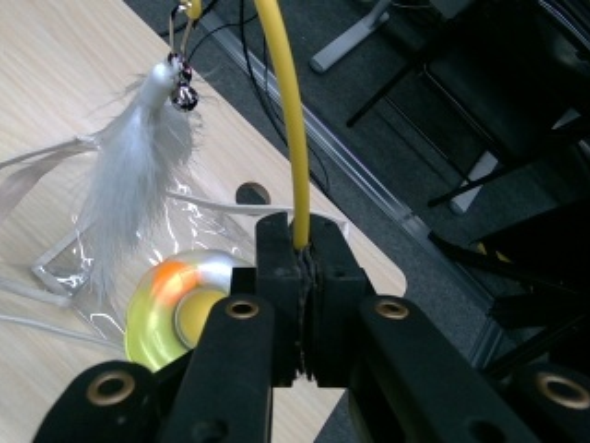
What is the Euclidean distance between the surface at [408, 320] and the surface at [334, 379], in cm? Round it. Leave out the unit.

2

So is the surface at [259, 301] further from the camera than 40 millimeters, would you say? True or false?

True.

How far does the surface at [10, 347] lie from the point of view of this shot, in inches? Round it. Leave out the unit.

15

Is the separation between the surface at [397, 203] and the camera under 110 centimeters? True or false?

False.

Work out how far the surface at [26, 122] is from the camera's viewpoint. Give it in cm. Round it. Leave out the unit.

45

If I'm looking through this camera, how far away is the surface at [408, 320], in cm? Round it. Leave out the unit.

7

